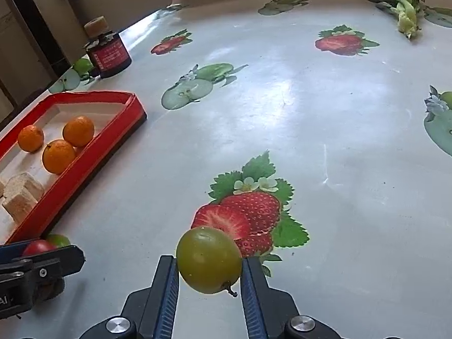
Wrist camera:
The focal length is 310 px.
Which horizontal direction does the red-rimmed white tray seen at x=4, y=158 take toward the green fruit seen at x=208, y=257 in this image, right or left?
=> right
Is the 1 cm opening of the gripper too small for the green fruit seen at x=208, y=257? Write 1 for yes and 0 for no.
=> 1
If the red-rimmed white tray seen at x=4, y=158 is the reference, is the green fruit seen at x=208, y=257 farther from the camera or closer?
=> closer
